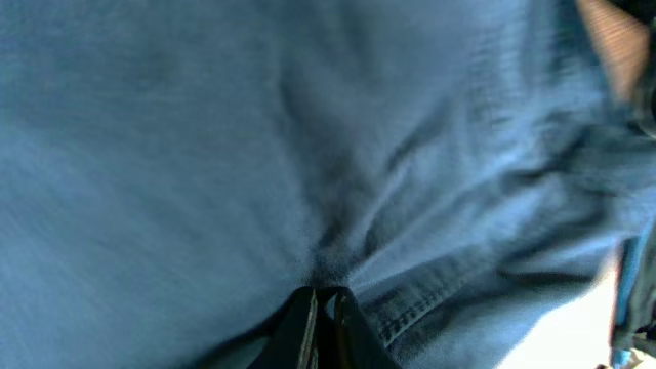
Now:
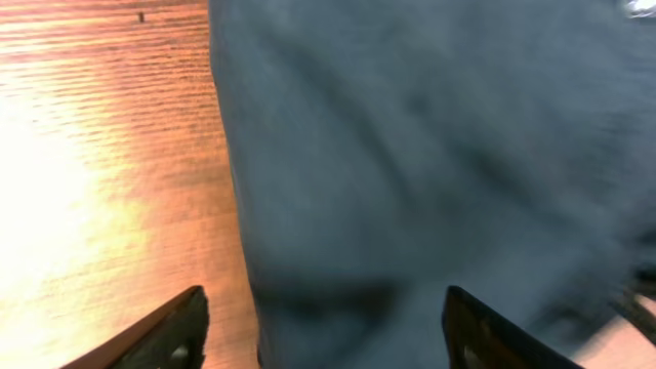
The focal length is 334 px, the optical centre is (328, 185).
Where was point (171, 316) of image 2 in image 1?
on the gripper
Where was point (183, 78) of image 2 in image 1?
out of view
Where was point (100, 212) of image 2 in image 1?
out of view
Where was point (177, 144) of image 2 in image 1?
out of view
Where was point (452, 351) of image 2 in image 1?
on the gripper
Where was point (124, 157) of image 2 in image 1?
out of view
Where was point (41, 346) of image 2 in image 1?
out of view
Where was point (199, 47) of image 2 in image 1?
out of view
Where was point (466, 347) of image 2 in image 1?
on the gripper
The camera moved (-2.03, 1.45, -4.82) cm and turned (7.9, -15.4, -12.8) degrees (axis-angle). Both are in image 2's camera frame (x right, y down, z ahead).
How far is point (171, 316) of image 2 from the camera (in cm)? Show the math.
Match in image 1: it moves with the camera, so can't triangulate
Depth by eye ≈ 7.4 cm
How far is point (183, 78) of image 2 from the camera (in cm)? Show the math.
Match in image 1: out of view, so can't triangulate
Depth by eye ≈ 11.6 cm
